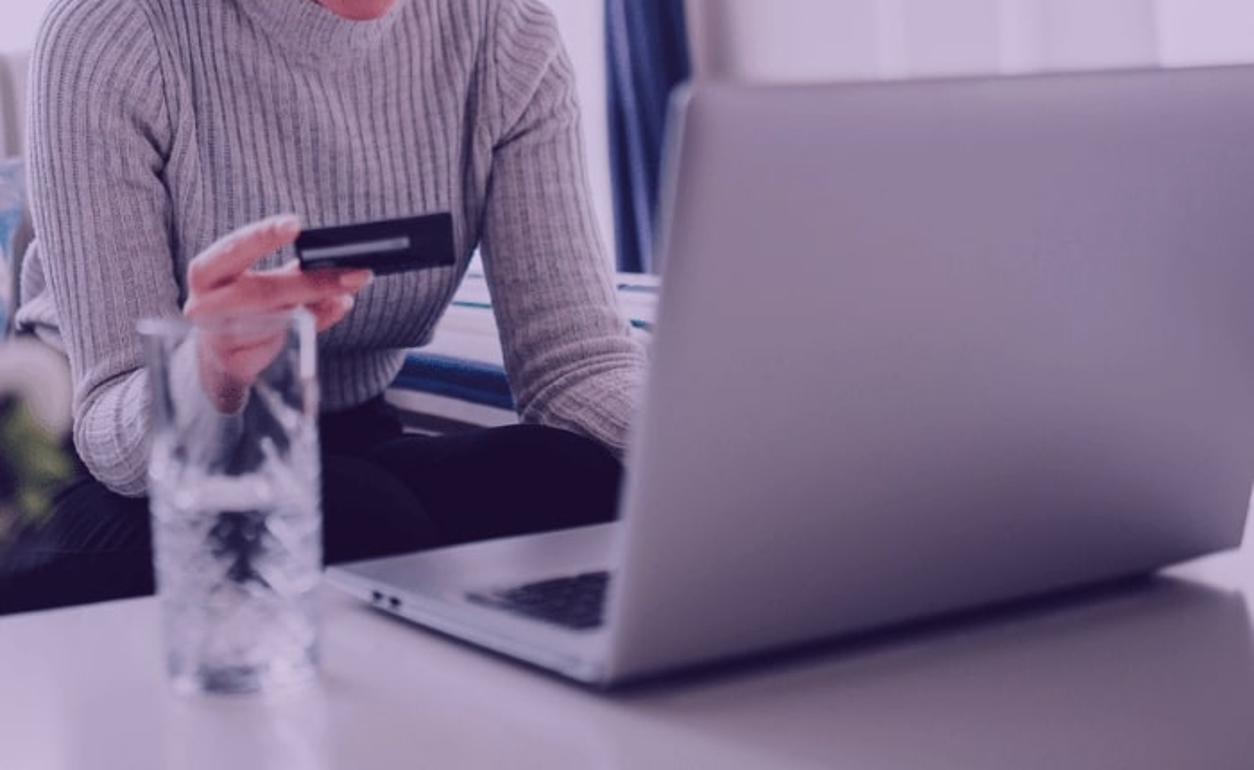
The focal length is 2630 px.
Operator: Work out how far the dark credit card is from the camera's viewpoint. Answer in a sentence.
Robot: From the look of it, the dark credit card is 1.3 m from the camera.
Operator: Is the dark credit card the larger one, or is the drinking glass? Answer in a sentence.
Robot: Out of the dark credit card and the drinking glass, the one that is bigger in person is the drinking glass.
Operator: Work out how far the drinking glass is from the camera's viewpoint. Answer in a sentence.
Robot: The distance between the lens and the drinking glass is 1.2 m.
